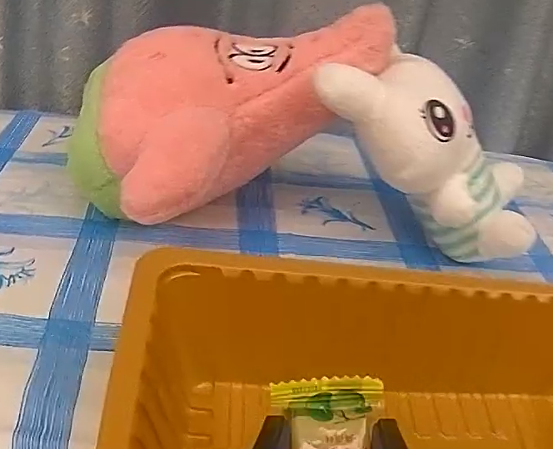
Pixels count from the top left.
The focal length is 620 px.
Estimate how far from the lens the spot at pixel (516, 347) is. ~31.9 cm.
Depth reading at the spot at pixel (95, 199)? ~42.6 cm.
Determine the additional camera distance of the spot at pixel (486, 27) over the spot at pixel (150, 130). ~23.9 cm.
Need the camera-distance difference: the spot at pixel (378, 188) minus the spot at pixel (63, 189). ~7.1 cm.
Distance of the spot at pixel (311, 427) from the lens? ~15.2 cm.
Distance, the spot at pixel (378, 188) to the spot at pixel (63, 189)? ~26.8 cm.
